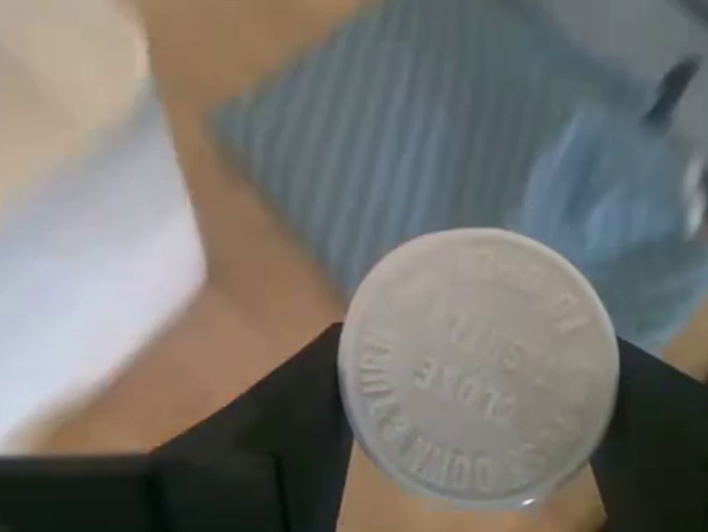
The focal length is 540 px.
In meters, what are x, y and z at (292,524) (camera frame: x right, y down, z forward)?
(-0.009, 0.037, 0.077)

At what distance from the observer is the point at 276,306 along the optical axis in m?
0.339

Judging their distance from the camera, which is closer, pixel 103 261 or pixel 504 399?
pixel 504 399

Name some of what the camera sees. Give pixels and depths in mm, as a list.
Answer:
- white bottle (479, 367): 86 mm

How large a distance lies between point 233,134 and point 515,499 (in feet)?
1.061

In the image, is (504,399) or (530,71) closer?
(504,399)

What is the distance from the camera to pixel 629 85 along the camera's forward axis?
36.1 centimetres

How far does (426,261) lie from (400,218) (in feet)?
0.804

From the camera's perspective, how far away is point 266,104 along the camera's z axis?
359 millimetres

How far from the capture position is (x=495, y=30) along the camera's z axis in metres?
0.345

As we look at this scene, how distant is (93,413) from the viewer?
31.4 cm

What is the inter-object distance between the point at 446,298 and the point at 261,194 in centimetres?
28.2

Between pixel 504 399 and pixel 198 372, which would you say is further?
pixel 198 372

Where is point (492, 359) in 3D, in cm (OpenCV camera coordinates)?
(2.3, 1.5, 8.5)

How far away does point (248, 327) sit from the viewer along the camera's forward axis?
1.096 feet

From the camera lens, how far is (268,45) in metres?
0.385

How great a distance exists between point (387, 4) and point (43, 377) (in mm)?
313

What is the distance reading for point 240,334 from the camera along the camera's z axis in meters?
0.333
